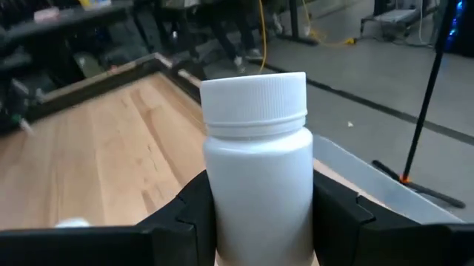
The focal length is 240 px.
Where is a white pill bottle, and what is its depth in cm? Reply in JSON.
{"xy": [255, 148], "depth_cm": 7.2}
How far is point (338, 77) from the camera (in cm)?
206.1
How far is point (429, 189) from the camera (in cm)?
105.4
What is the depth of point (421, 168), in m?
1.189
